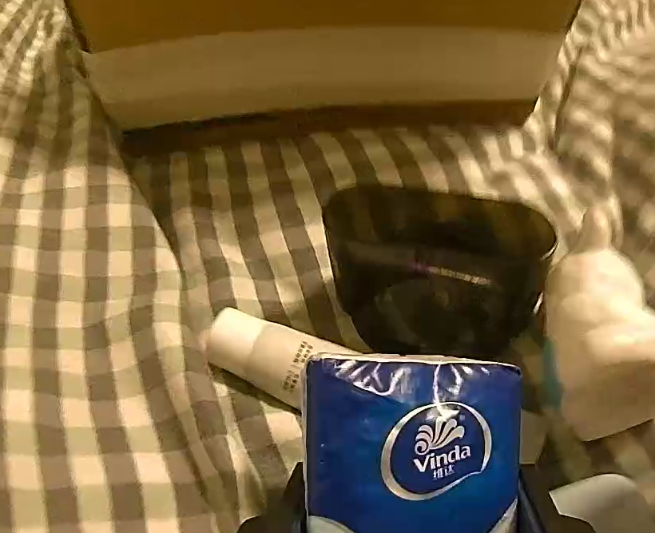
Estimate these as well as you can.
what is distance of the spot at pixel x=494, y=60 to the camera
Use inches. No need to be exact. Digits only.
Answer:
8
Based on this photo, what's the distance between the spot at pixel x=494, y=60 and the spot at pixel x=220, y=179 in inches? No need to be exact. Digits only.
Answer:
5
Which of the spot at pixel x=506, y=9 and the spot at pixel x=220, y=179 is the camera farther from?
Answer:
spot at pixel x=220, y=179
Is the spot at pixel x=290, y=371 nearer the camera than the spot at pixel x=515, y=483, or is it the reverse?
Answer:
spot at pixel x=515, y=483
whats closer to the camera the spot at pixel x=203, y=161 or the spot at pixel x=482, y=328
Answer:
spot at pixel x=482, y=328
